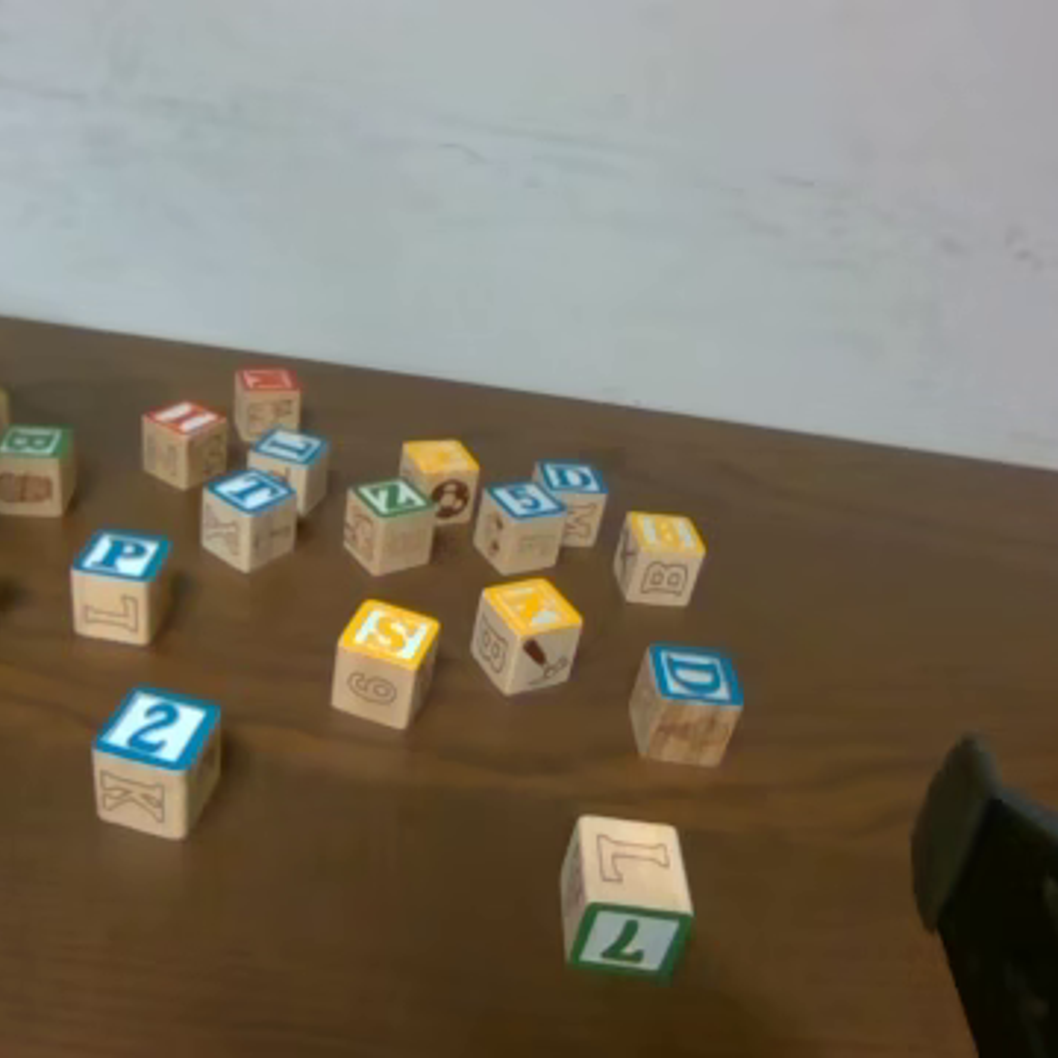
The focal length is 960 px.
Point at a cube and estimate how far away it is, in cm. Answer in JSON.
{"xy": [624, 868], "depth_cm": 26.7}
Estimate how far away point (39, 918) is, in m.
0.262
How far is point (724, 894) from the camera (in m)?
0.303
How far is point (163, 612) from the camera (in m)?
0.375
